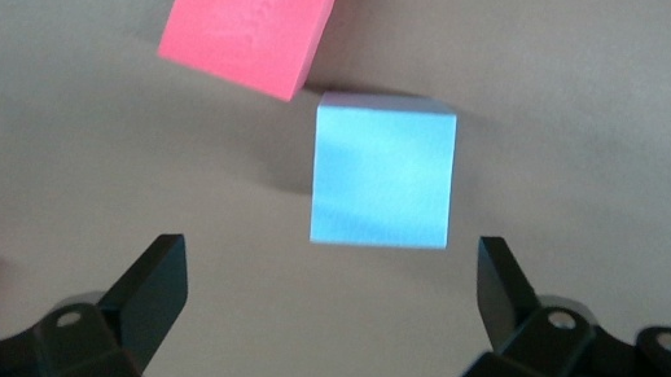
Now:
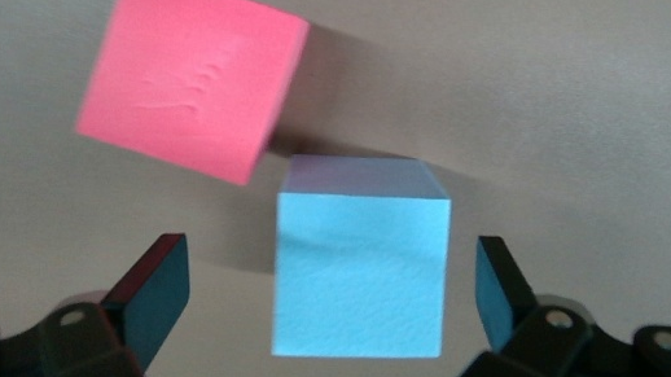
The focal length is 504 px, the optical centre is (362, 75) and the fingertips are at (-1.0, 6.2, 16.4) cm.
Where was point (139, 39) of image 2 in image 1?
out of view
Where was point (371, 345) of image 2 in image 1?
[390, 235]
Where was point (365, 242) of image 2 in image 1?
[386, 149]
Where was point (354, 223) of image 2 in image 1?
[377, 134]
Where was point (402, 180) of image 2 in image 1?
[418, 105]
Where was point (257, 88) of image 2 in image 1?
[300, 21]
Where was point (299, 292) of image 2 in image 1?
[332, 189]
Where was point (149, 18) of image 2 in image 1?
out of view
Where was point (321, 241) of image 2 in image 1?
[351, 148]
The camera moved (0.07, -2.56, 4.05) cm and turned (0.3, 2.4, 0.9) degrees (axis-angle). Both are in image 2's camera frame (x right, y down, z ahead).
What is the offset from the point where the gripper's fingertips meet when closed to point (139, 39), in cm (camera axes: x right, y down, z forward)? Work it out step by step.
Same point in image 1: out of view, so can't triangulate
Depth ≈ 16.8 cm
Right of the camera = (x − centre x) × depth ÷ focal length = (139 − 362) × 16.8 ÷ 504 = -7.4 cm
Down from the camera = (y − centre y) × depth ÷ focal length = (39 − 75) × 16.8 ÷ 504 = -1.2 cm
Offset = (right, down, depth) − fingertips = (-7.4, -1.2, 16.8) − (-1.0, 6.2, 16.4) = (-6.4, -7.4, 0.4) cm
Between the fingers? no
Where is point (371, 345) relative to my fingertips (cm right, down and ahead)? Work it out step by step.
Same point in image 1: (390, 235)
Lens distortion: small
Corrected for the turn = (390, 235) rotated by (-0.3, -2.4, -0.9) degrees = (371, 237)
Parallax in y = 237 − 345 = -108 px
Pixels from centre = 237 − 75 = 162 px
Depth = (focal length × move down − pixels from centre × move ahead) ÷ parallax = (504 × (-2.56) − 162 × 4.05) ÷ (-108) = (-1290.24 − 656.1) ÷ (-108) = -1946.34 ÷ (-108) = 18.0 cm
Right of the camera = (x − centre x) × depth ÷ focal length = (371 − 362) × 18.0 ÷ 504 = 0.3 cm
Down from the camera = (y − centre y) × depth ÷ focal length = (345 − 75) × 18.0 ÷ 504 = 9.6 cm
Offset = (right, down, depth) − fingertips = (0.3, 9.6, 18.0) − (-1.0, 6.2, 16.4) = (1.3, 3.4, 1.6) cm
Between the fingers? no
